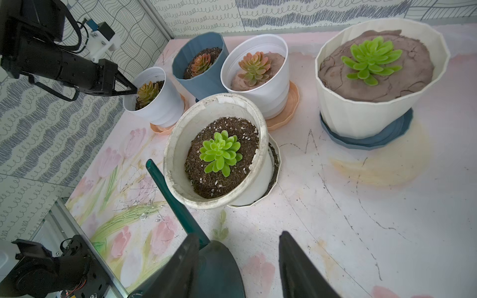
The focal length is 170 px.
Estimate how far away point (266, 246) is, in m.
0.29
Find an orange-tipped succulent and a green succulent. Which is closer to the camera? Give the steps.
Orange-tipped succulent: pixel (256, 63), depth ≈ 29.9 cm
Green succulent: pixel (219, 149), depth ≈ 24.9 cm
Depths: 24.9 < 29.9
Answer: green succulent
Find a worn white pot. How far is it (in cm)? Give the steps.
Position in the image: (222, 104)
Edges: (210, 96), (222, 205)
Size in pixels = √((222 - 210)² + (205 - 96)²) = 110 px
Real size ≈ 16.4 cm
Distance from the camera = focal length × real size / size in pixels = 170 × 16.4 / 110 = 25.3 cm
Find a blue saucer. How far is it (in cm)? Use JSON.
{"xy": [398, 127], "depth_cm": 27.1}
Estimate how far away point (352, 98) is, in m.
0.23
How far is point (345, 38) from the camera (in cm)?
25.7
